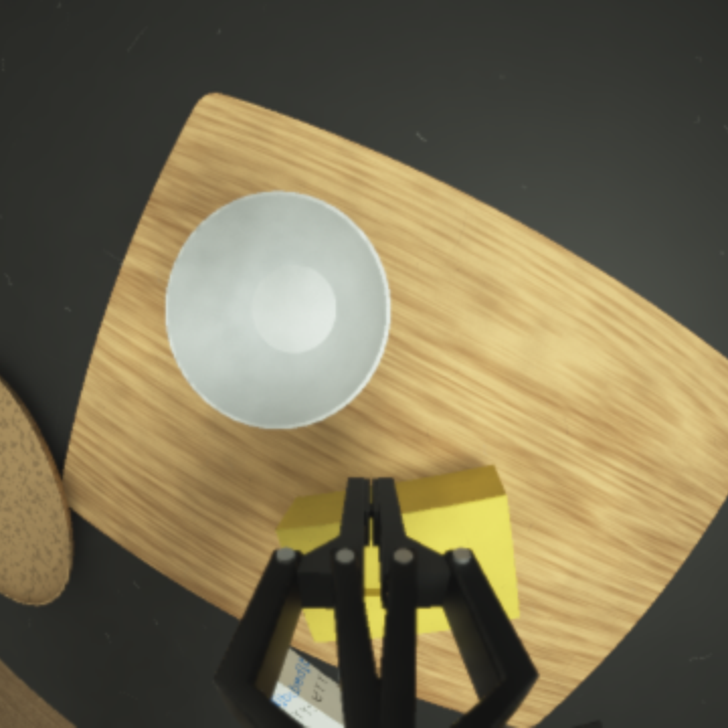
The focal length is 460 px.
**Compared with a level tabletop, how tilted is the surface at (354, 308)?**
50°

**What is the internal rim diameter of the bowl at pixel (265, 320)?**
9.1 cm

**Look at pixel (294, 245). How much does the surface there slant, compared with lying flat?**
49°

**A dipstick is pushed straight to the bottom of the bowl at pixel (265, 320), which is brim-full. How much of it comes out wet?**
3.4 cm

